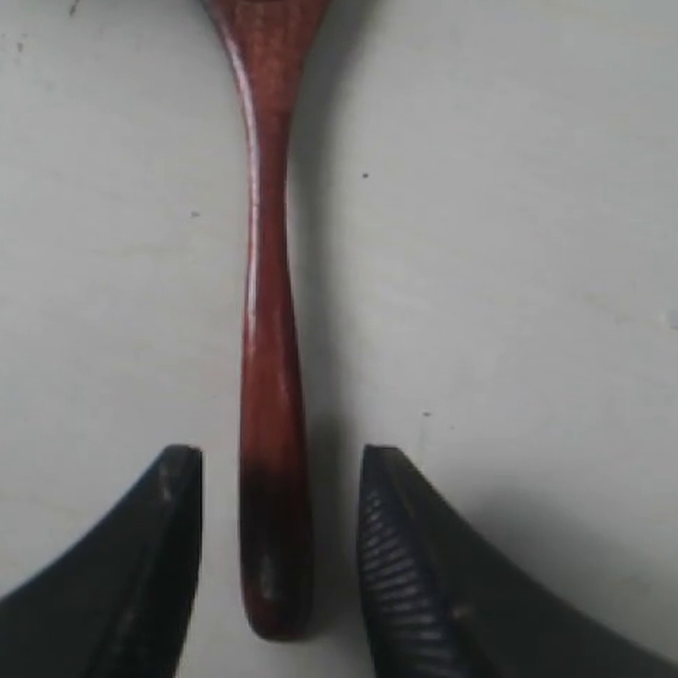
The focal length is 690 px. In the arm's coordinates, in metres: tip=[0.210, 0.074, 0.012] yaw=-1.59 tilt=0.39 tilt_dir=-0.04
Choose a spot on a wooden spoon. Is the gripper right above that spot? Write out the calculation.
Wooden spoon: at (267, 34)
Spot straight below the gripper: (284, 474)
Offset right in the picture: about -0.005 m
Offset up in the picture: about 0.089 m
Picture right, in the arm's axes = (cos(yaw), sin(yaw)) = (cos(-1.59), sin(-1.59)) = (-0.019, -1.000)
Picture up, in the arm's axes = (-sin(yaw), cos(yaw)) = (1.000, -0.019)
Move = offset right * picture right + offset up * picture up = -0.005 * (-0.019, -1.000) + 0.089 * (1.000, -0.019) = (0.089, 0.003) m
Goal = tip + move = (0.210, 0.074) + (0.089, 0.003) = (0.299, 0.077) m
Distance to move = sqrt(0.089^2 + 0.003^2) = 0.089 m
Lined up (within 0.02 m)? 0.089 >= 0.02, so no
